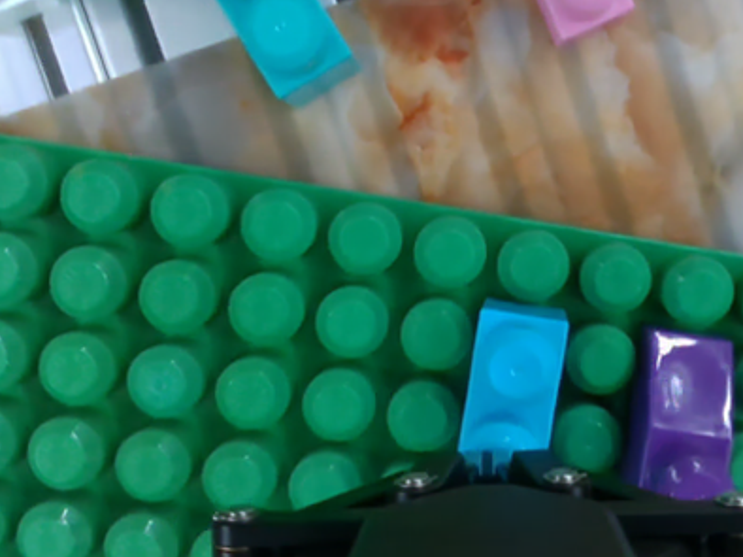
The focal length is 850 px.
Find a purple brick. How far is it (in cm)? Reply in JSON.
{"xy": [681, 423], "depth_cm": 30.3}
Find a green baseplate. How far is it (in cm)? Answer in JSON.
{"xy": [274, 299], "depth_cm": 31.0}
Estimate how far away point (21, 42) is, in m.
0.340
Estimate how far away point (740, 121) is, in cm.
35.9
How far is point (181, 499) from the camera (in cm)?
32.5
